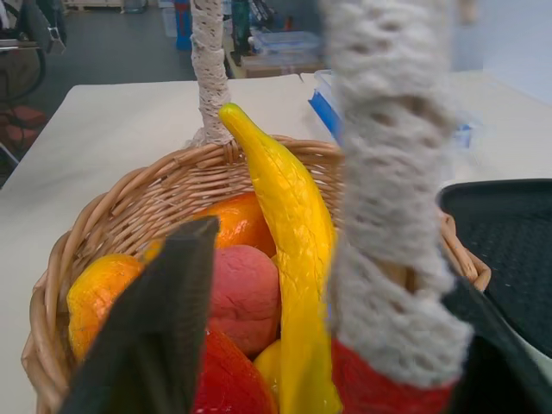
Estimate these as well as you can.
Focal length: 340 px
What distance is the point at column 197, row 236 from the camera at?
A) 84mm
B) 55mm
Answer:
A
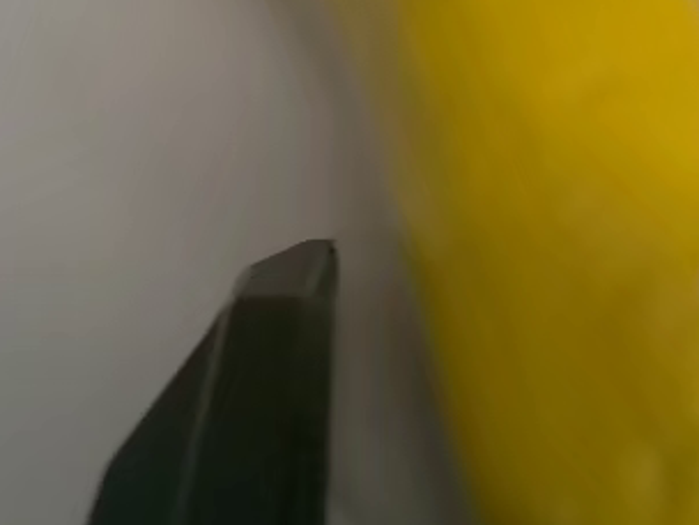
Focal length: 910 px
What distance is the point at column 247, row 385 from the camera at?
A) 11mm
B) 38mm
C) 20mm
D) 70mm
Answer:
D
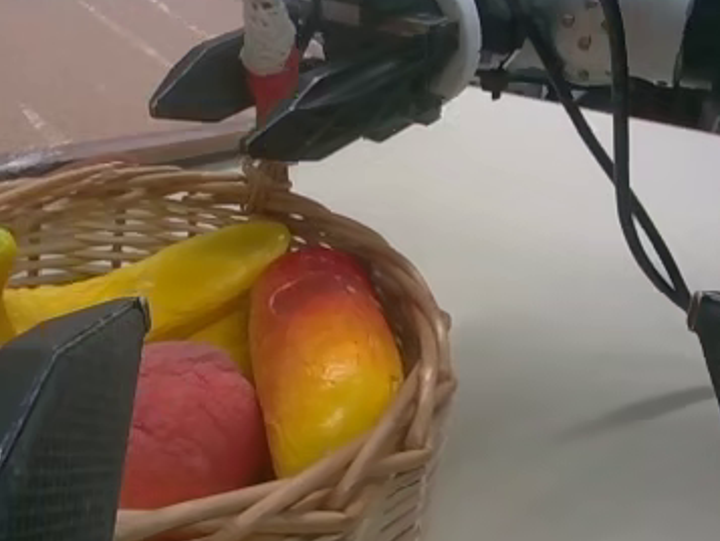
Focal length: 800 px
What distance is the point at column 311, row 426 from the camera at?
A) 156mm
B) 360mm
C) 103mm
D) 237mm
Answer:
D
